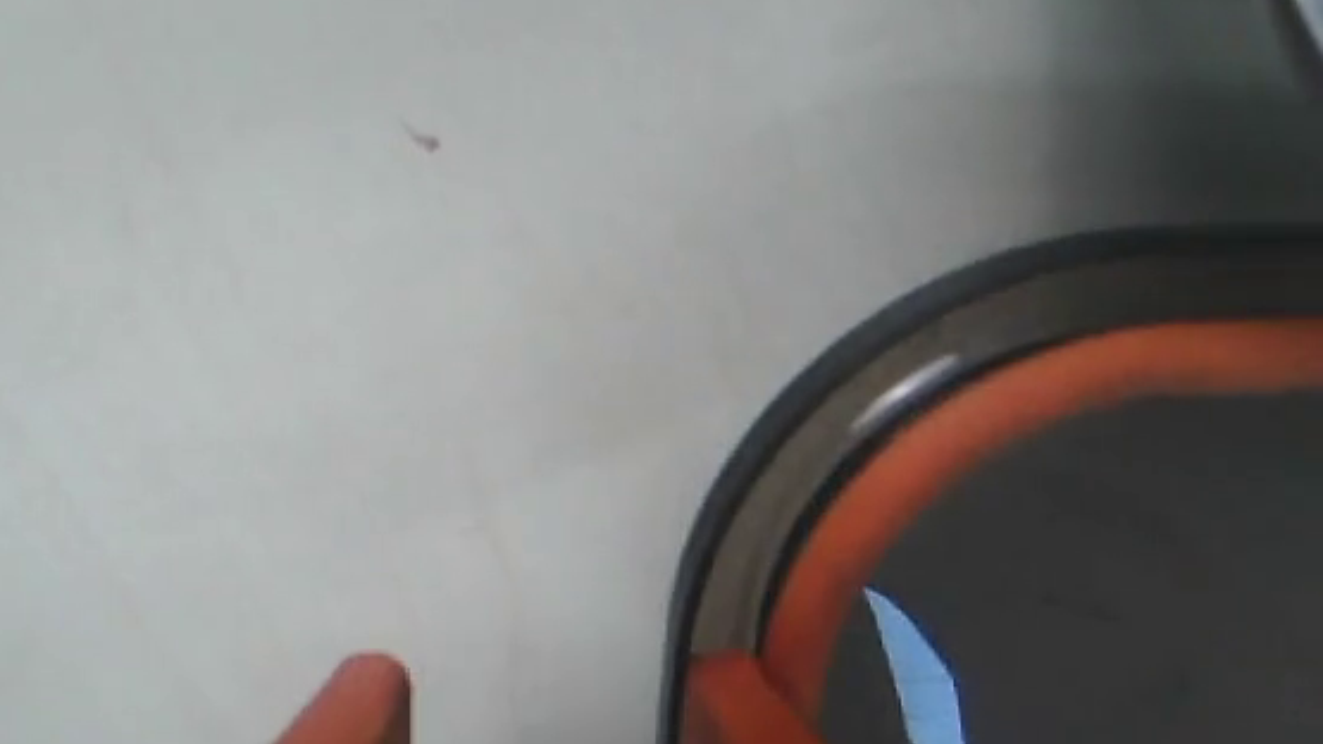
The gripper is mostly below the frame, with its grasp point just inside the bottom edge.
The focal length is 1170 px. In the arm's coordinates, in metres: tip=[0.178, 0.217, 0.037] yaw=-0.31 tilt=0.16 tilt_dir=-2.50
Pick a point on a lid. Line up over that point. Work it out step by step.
Lid: at (1133, 623)
Spot straight below the gripper: (581, 500)
Gap right in the image ≈ 0.073 m
Gap up in the image ≈ -0.008 m
Image right, in the arm's axes = (cos(yaw), sin(yaw)) = (cos(-0.31), sin(-0.31)) = (0.952, -0.305)
Image up, in the arm's axes = (-sin(yaw), cos(yaw)) = (0.305, 0.952)
Move = gap right * image right + gap up * image up = 0.073 * (0.952, -0.305) + (-0.008) * (0.305, 0.952) = (0.067, -0.030) m
Goal = tip + move = (0.178, 0.217) + (0.067, -0.030) = (0.245, 0.187) m
Distance to move = sqrt(0.067^2 + (-0.030)^2) = 0.073 m
Lined up to begin with (within 0.02 m)? 0.073 >= 0.02, so no
